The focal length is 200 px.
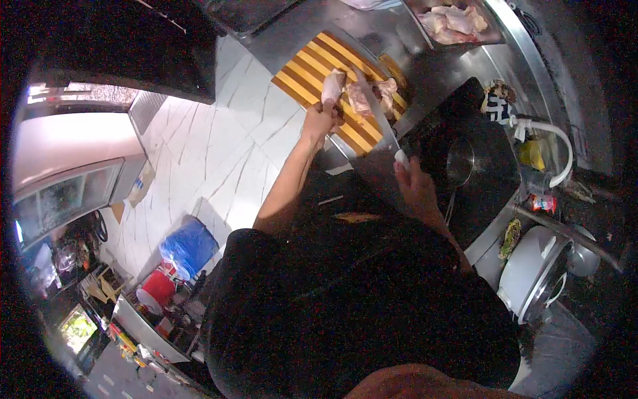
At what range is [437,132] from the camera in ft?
1.503

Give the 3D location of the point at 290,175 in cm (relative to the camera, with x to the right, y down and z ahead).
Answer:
(-6.2, -3.3, 35.6)

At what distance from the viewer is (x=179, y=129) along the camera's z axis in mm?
1180

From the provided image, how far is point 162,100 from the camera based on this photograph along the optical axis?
112.2cm

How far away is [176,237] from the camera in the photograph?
112.4 centimetres

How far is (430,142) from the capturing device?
1.503ft

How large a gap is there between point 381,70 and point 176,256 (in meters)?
1.491

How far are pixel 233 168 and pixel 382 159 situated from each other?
3.718 ft

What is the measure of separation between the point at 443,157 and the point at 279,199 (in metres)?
0.418

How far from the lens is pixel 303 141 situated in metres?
0.347

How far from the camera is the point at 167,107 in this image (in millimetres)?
1133

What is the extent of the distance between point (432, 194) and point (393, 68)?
1.108 ft

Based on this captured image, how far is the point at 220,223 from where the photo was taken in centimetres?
143.9

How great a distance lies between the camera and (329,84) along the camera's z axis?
0.391 m

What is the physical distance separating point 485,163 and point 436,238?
0.990ft

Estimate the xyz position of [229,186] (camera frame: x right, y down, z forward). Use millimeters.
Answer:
(-672, -56, 1325)

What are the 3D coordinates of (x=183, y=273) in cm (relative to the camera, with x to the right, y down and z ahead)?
(-100.8, 56.1, 111.3)
